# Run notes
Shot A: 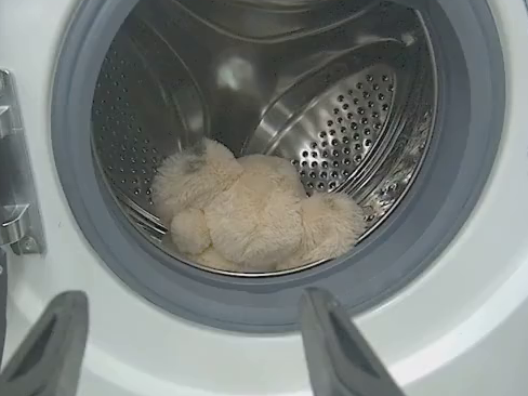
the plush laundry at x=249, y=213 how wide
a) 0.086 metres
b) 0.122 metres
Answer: b
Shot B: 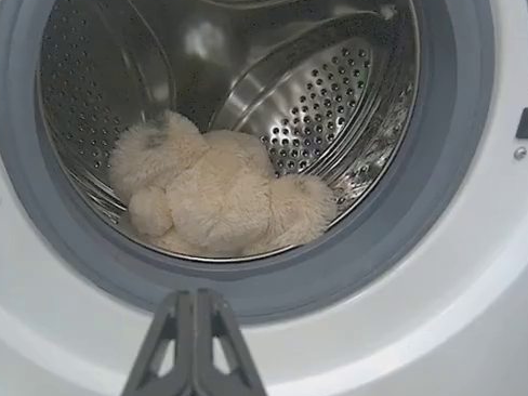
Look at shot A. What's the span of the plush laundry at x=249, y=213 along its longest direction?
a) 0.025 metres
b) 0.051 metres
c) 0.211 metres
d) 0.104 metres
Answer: c
